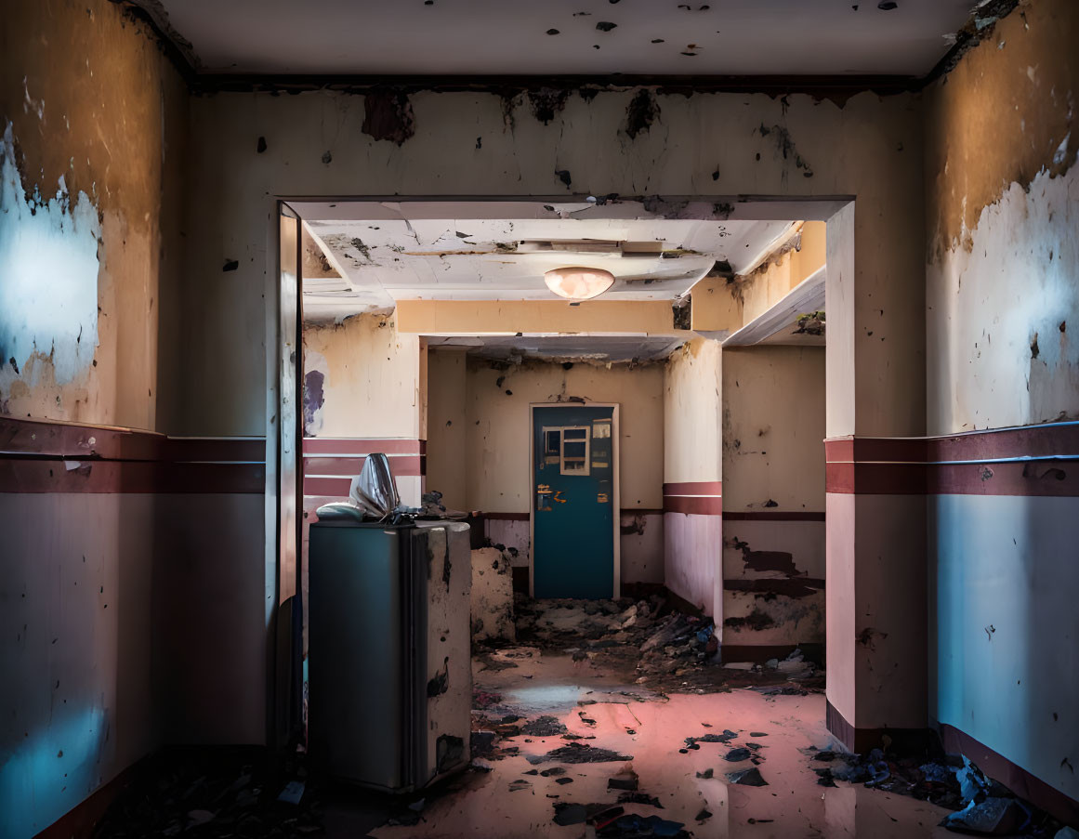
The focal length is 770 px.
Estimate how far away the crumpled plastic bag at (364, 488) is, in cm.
300.6
